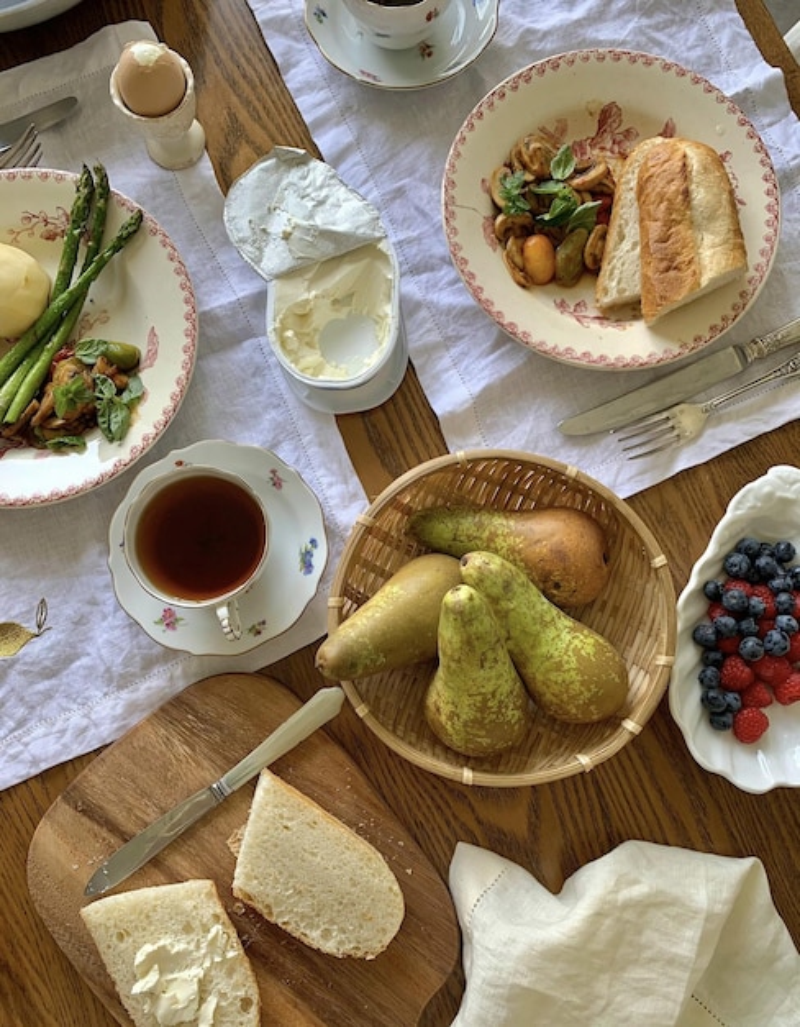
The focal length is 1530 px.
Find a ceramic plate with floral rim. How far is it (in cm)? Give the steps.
Pixel: (607, 125)
Edge pixels: (600, 50), (610, 368)
Size in the image = √((610 - 600)² + (368 - 50)²) = 318 px
True size ≈ 21.4 cm
Depth = focal length · true size / size in the image = 1530 · 21.4 / 318 = 103.0 cm
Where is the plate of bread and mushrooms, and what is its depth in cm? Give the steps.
Pixel: (610, 210)
Edge pixels: (450, 155), (771, 263)
Size in the image = √((771 - 450)² + (263 - 155)²) = 339 px
True size ≈ 22.7 cm
Depth = focal length · true size / size in the image = 1530 · 22.7 / 339 = 102.5 cm
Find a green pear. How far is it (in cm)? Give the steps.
Pixel: (527, 545)
Edge pixels: (412, 515), (610, 566)
Size in the image = √((610 - 412)² + (566 - 515)²) = 204 px
True size ≈ 13.1 cm
Depth = focal length · true size / size in the image = 1530 · 13.1 / 204 = 98.2 cm
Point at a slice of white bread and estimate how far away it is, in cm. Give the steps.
Pixel: (315, 875)
Edge pixels: (251, 811), (386, 945)
Size in the image = √((386 - 251)² + (945 - 811)²) = 190 px
True size ≈ 12.4 cm
Depth = focal length · true size / size in the image = 1530 · 12.4 / 190 = 99.9 cm
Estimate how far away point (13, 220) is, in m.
1.025
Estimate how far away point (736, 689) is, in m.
0.993
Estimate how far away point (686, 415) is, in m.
1.028
